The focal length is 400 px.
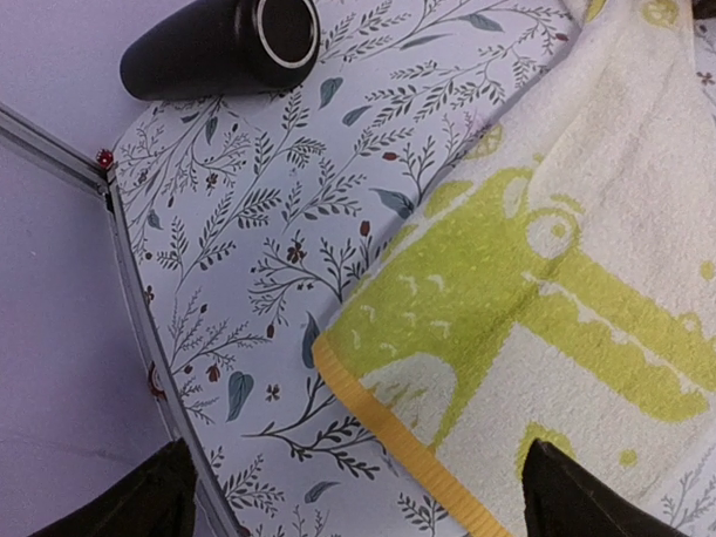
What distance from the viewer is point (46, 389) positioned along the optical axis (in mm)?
221

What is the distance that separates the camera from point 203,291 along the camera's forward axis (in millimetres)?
271

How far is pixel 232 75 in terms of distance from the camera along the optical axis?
0.829 ft

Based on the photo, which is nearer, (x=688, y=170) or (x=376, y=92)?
(x=688, y=170)

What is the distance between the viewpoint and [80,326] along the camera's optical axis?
0.963 ft

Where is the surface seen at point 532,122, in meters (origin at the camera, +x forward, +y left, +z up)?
(0.194, -0.095, 0.080)

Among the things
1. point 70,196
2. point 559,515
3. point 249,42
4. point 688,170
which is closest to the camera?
point 559,515

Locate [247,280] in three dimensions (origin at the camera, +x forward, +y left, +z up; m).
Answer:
(0.258, 0.073, -0.008)

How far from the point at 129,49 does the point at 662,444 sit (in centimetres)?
51.6

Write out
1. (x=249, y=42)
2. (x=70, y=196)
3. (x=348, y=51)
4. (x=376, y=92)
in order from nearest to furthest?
(x=249, y=42)
(x=376, y=92)
(x=348, y=51)
(x=70, y=196)

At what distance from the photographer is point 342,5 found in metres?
0.319

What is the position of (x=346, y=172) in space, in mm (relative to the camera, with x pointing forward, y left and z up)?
(254, 8, 62)

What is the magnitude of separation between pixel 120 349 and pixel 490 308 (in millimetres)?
320

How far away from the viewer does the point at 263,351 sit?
23.7 centimetres

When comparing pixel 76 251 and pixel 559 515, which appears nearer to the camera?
pixel 559 515

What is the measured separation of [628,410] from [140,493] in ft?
0.639

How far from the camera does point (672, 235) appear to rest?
16.5cm

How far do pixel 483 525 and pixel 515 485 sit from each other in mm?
25

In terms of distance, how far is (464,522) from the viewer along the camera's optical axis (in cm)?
16.2

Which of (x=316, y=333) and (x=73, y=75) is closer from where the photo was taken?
(x=316, y=333)

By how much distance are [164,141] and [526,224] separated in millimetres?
340

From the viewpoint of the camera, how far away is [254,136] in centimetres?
30.1

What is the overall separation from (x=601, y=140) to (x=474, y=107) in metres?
0.083
